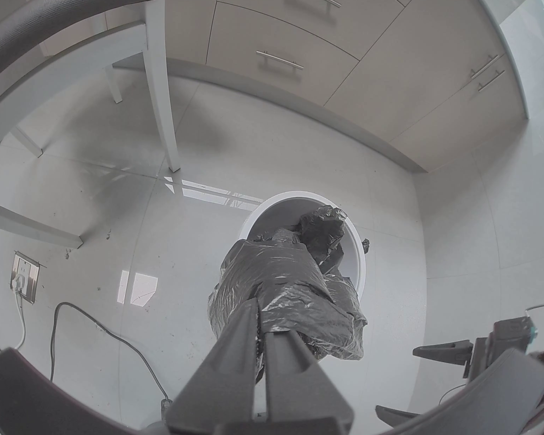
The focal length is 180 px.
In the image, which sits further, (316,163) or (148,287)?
(316,163)

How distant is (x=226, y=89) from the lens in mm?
614

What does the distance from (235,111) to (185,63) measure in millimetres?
273

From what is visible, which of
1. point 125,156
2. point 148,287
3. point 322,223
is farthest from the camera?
point 125,156

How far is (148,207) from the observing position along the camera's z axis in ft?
1.35

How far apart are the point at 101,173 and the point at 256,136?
0.51 meters

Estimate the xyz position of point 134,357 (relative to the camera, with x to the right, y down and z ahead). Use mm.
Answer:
(-322, 346, 299)

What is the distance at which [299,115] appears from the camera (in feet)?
2.36

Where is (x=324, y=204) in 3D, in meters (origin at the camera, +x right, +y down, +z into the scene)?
(0.089, -0.021, 0.303)

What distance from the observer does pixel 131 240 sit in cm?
37.4

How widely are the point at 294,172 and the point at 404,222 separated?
0.64 meters

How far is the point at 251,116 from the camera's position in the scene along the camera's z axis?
24.30 inches

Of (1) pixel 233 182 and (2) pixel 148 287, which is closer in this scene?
(2) pixel 148 287

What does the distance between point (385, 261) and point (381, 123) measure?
1.867 feet

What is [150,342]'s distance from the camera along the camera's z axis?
32.8 centimetres

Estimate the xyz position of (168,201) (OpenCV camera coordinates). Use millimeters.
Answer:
(-273, -41, 436)

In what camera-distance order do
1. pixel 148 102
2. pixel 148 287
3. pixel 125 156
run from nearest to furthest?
pixel 148 287 → pixel 125 156 → pixel 148 102

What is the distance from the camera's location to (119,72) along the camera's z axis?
451mm

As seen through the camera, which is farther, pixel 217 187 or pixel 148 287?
pixel 217 187

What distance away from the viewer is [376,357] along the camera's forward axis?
0.55 meters

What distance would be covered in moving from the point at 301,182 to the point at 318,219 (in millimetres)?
372

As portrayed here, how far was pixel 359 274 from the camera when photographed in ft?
0.98

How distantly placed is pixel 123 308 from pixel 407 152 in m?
1.25
